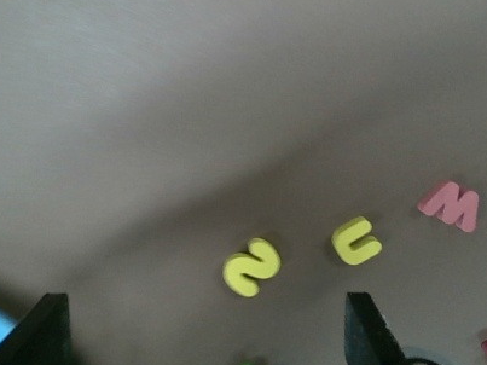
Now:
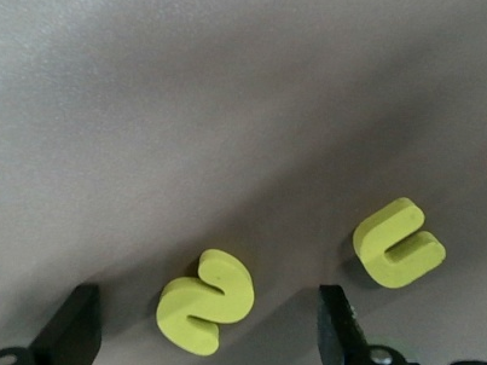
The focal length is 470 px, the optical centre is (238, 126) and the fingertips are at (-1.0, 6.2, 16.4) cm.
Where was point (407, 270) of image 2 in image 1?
[360, 255]
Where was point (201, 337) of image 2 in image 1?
[247, 286]
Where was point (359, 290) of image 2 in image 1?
[334, 266]
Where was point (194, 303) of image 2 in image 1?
[246, 266]
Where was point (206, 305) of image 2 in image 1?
[252, 268]
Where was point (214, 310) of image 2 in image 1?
[257, 270]
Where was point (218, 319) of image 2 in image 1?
[258, 276]
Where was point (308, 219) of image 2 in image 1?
[308, 223]
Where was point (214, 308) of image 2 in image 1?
[257, 270]
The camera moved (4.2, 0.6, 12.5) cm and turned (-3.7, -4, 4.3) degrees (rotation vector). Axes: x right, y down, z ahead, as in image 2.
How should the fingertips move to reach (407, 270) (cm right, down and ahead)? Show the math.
Match in image 1: (360, 255)
Lens distortion: small
With the camera's turn undone = (360, 255) rotated by (3.7, 4, -4.3) degrees = (402, 215)
Disparity in y = 215 − 270 = -55 px
Pixels from centre = 215 − 126 = 89 px
Depth = (focal length × move down − pixels from centre × move ahead) ÷ disparity = (470 × 0.6 − 89 × 12.5) ÷ (-55) = (282 − 1112.5) ÷ (-55) = -830.5 ÷ (-55) = 15.1 cm
Right of the camera = (x − centre x) × depth ÷ focal length = (407 − 238) × 15.1 ÷ 470 = 5.4 cm
Down from the camera = (y − centre y) × depth ÷ focal length = (270 − 126) × 15.1 ÷ 470 = 4.6 cm
Offset = (right, down, depth) − fingertips = (5.4, 4.6, 15.1) − (-1.0, 6.2, 16.4) = (6.4, -1.6, -1.3) cm
Between the fingers? no
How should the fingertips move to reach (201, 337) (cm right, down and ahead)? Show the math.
Match in image 1: (247, 286)
Lens distortion: small
With the camera's turn undone = (247, 286) rotated by (3.7, 4, -4.3) degrees = (290, 251)
Disparity in x = 290 − 201 = 89 px
Pixels from centre = 290 − 238 = 52 px
Depth = (focal length × move right − pixels from centre × move ahead) ÷ disparity = (470 × 4.2 − 52 × 12.5) ÷ 89 = (1974 − 650) ÷ 89 = 1324 ÷ 89 = 14.9 cm
Right of the camera = (x − centre x) × depth ÷ focal length = (201 − 238) × 14.9 ÷ 470 = -1.2 cm
Down from the camera = (y − centre y) × depth ÷ focal length = (337 − 126) × 14.9 ÷ 470 = 6.7 cm
Offset = (right, down, depth) − fingertips = (-1.2, 6.7, 14.9) − (-1.0, 6.2, 16.4) = (-0.2, 0.5, -1.5) cm
Between the fingers? yes
